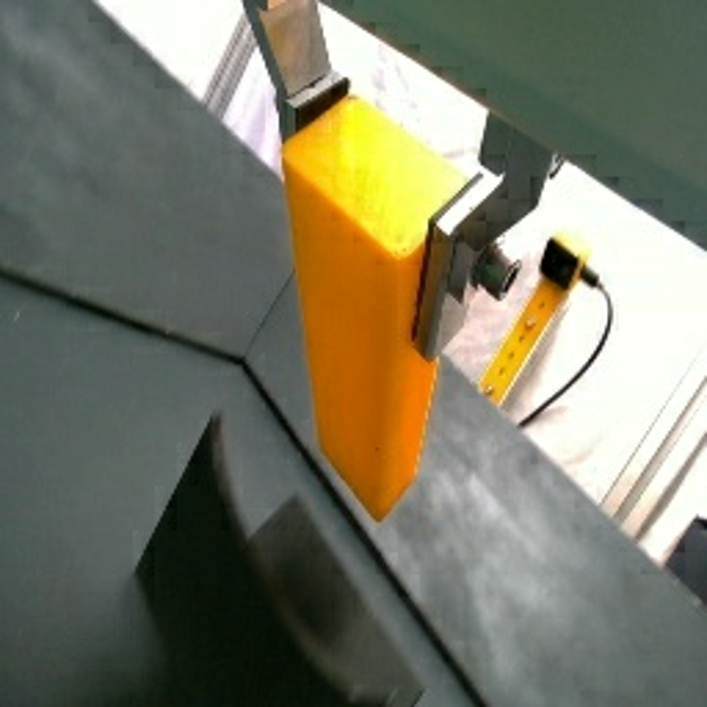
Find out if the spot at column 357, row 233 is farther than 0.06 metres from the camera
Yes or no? Yes
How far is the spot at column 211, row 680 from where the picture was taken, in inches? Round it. Estimated at 7 inches.
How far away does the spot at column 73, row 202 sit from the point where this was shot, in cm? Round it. Somewhere near 35 centimetres.
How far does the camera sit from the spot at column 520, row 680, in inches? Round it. Around 13 inches.
